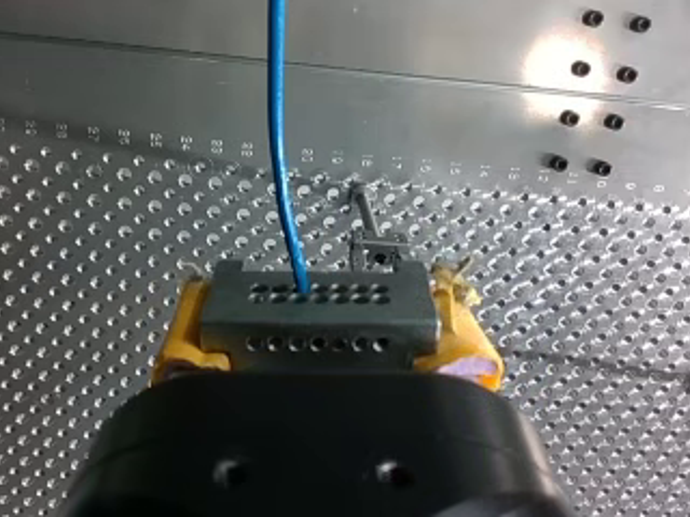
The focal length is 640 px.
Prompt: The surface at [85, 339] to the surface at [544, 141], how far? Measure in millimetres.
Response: 350 mm

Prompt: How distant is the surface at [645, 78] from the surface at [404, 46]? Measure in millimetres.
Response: 158 mm

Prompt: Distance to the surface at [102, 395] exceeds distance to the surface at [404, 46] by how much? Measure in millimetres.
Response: 81 mm

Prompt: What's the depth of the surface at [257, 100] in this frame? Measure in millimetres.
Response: 418 mm

